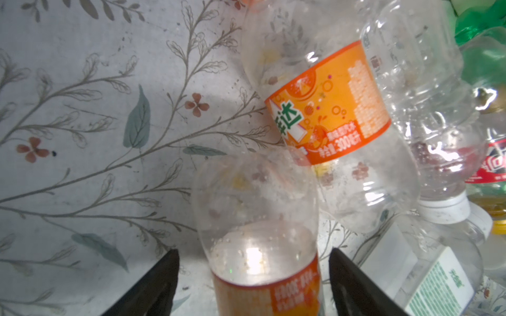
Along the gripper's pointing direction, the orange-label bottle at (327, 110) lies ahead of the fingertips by 2.1 cm.
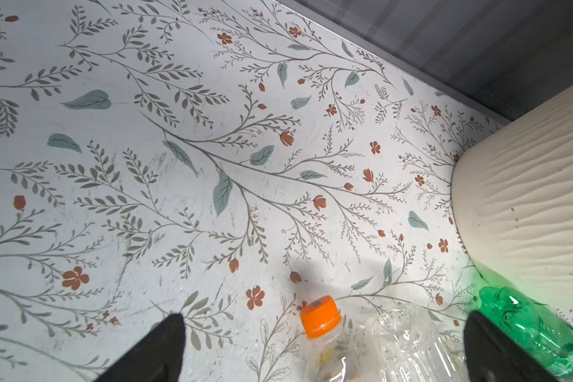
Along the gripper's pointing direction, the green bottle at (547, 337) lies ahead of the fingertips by 12.3 cm.
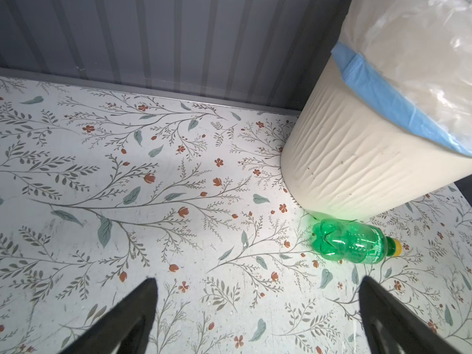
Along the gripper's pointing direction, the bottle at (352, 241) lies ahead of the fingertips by 17.3 cm.
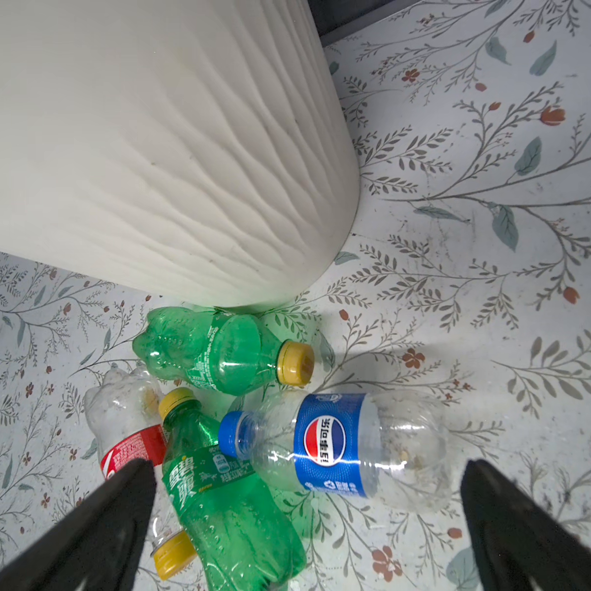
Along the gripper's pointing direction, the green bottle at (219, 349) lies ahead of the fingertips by 14.0 cm.
